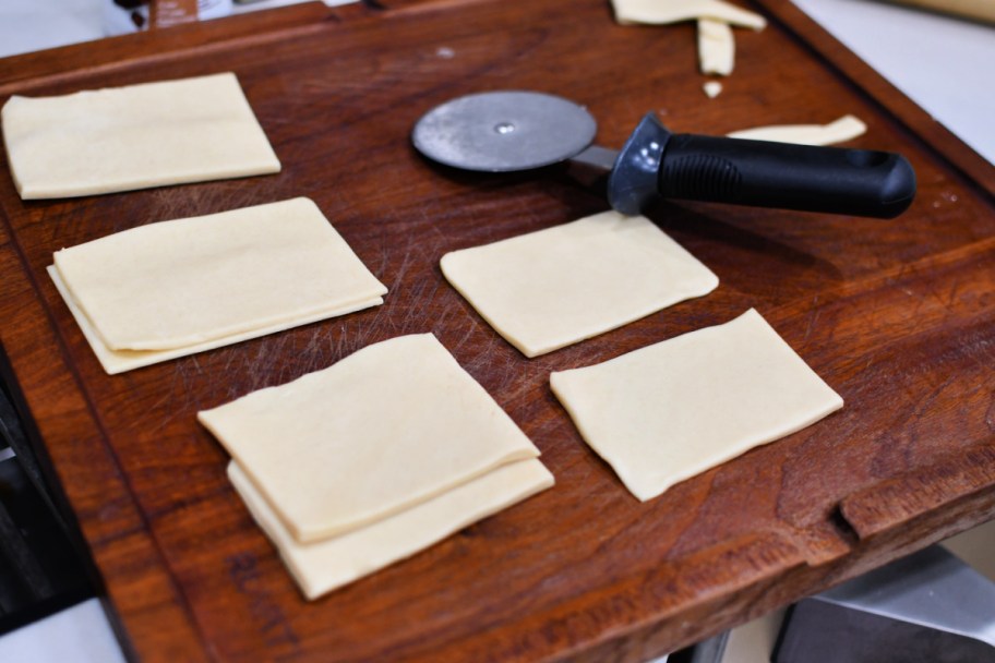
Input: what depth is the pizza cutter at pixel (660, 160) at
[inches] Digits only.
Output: 25.4
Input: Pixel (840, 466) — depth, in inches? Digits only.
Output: 22.1
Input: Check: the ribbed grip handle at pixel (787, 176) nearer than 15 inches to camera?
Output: no
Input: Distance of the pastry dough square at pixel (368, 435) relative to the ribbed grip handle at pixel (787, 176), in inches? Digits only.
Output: 8.1
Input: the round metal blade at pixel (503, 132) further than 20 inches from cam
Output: yes
